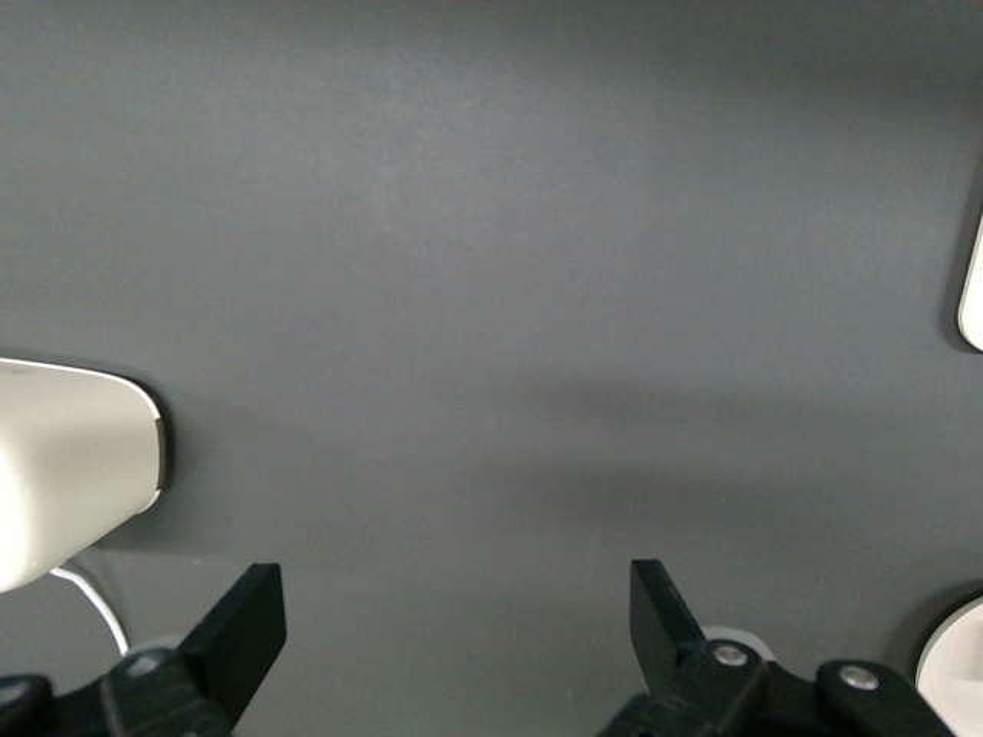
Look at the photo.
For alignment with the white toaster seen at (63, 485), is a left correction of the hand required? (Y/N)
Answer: Y.
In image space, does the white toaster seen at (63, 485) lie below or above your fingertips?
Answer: Above.
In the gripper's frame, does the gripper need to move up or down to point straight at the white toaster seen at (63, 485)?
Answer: down
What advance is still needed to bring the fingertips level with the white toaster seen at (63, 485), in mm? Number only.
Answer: 256
